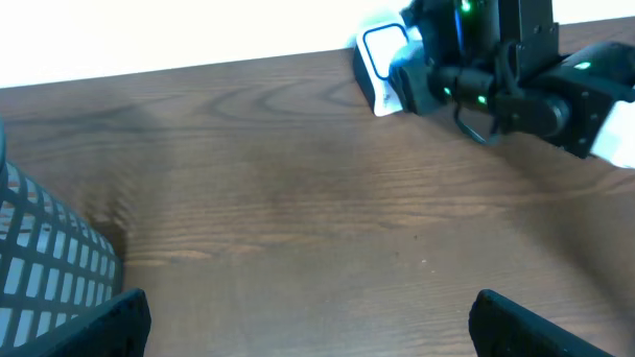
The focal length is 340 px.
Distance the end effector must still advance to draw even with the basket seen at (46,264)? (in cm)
15.9cm
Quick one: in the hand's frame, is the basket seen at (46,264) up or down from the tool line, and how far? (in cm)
down by 11.4cm
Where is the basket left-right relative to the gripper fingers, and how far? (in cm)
left by 22.4cm
